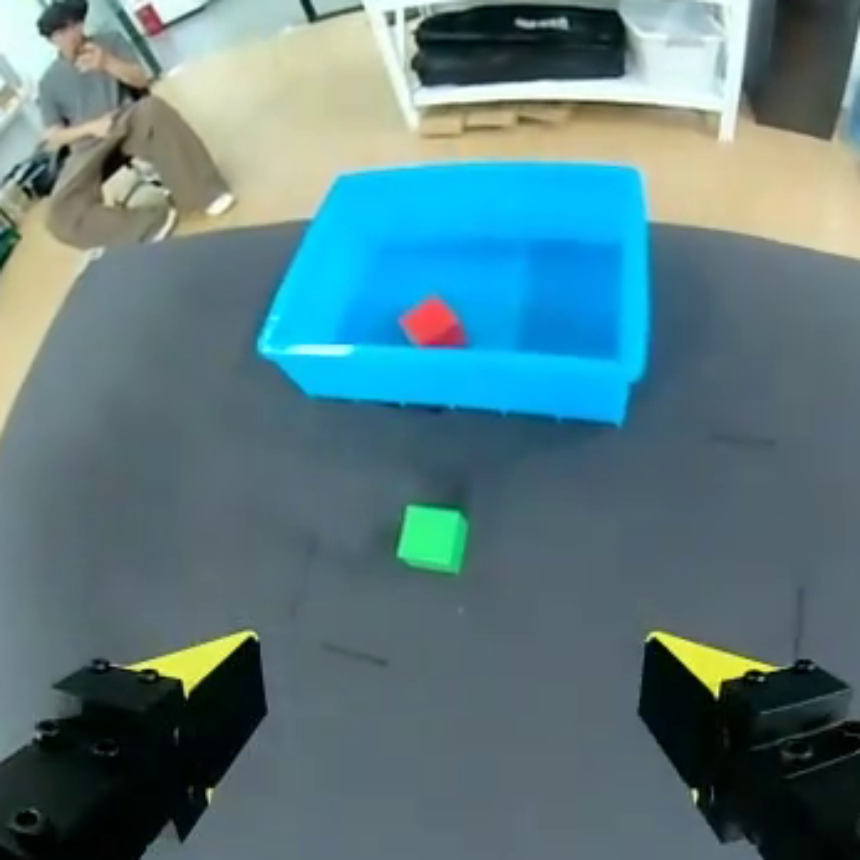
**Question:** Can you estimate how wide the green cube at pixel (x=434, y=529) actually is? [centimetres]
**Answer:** 3.4 cm.

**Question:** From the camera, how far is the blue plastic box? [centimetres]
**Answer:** 37.5 cm.

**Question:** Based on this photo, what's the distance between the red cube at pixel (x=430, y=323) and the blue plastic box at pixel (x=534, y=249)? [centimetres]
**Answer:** 11.3 cm.

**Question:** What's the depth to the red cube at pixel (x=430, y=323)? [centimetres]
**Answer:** 33.0 cm.

